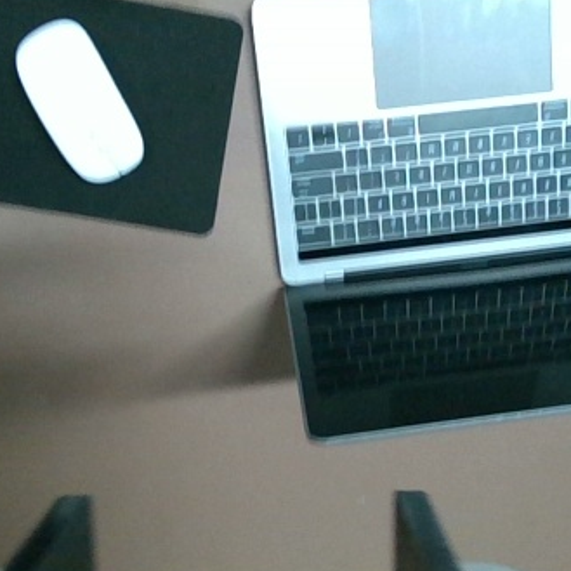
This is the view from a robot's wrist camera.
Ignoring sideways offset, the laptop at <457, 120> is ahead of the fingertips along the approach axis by 13.9 in.
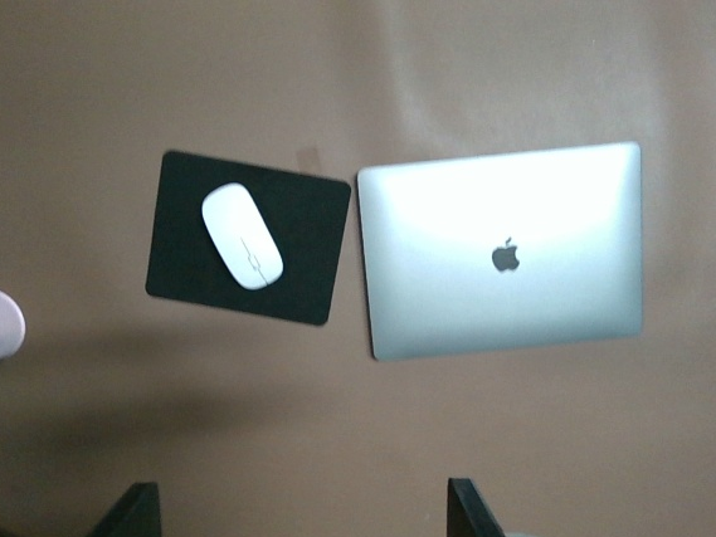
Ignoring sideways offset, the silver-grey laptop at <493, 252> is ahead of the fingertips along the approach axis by 14.8 in.
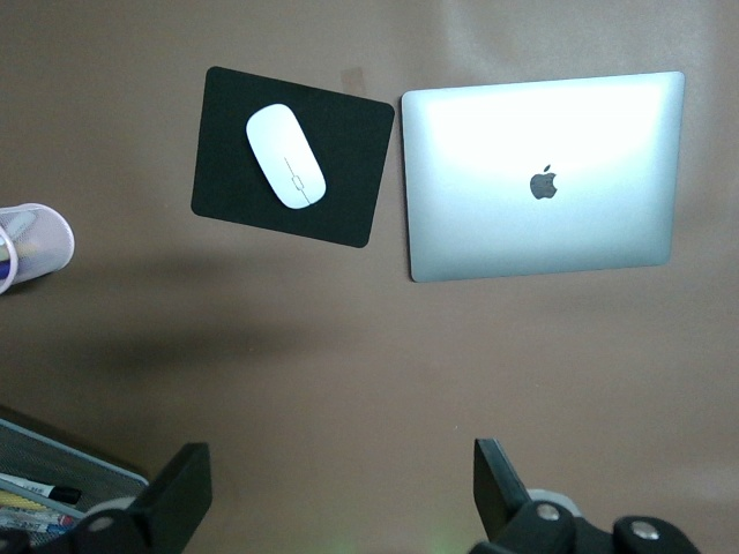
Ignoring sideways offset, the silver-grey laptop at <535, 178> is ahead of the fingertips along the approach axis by 13.7 in.
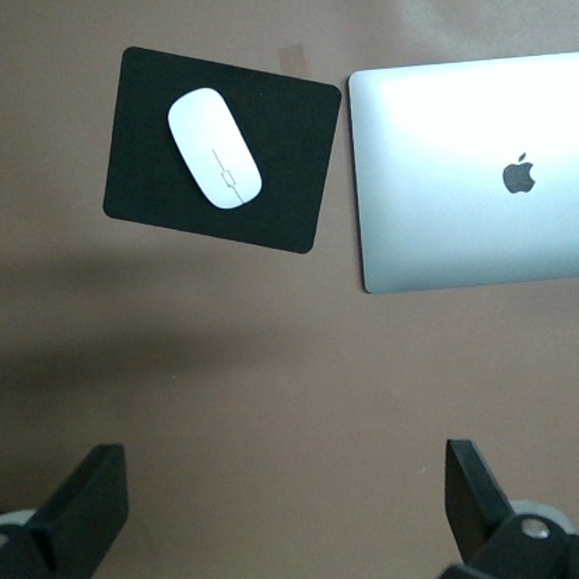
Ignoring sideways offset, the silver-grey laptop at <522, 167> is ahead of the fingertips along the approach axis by 14.0 in.
